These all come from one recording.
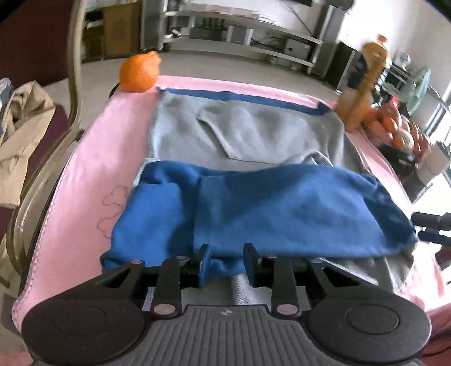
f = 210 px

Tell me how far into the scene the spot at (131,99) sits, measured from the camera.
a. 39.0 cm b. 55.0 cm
a
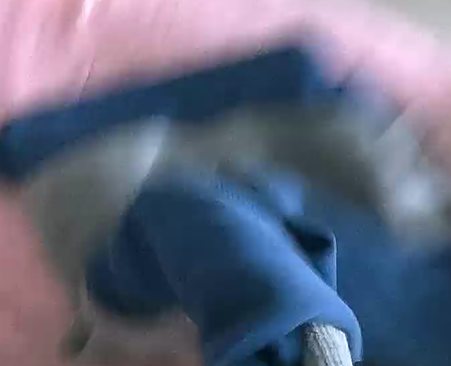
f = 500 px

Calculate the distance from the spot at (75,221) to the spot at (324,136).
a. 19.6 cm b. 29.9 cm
a
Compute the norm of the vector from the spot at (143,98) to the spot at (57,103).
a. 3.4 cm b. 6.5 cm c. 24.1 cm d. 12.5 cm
b
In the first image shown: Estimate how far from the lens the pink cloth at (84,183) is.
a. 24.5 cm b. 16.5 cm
a
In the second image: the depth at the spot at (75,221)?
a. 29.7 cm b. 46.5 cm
a
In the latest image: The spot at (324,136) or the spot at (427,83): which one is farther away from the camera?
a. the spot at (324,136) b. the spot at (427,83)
b
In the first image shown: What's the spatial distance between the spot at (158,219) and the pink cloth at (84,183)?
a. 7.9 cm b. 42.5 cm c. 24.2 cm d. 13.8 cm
d
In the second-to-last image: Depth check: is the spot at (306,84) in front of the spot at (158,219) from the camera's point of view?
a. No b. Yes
a
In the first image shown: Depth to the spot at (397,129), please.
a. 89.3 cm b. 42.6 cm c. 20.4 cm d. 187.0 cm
b
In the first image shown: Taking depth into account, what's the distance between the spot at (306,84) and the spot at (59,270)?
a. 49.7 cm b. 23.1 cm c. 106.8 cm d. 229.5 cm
d
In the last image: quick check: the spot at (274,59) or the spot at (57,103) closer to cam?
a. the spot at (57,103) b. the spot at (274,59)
a
